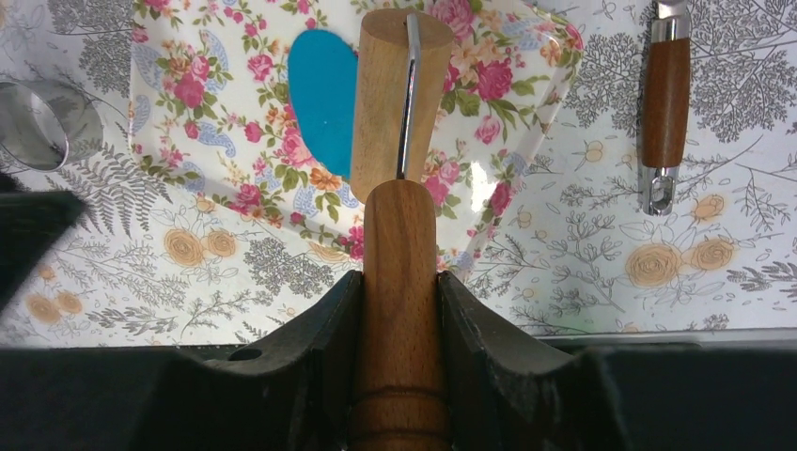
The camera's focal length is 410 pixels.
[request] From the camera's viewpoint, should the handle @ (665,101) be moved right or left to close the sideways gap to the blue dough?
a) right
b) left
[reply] b
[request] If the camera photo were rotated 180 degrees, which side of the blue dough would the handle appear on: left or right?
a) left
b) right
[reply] a
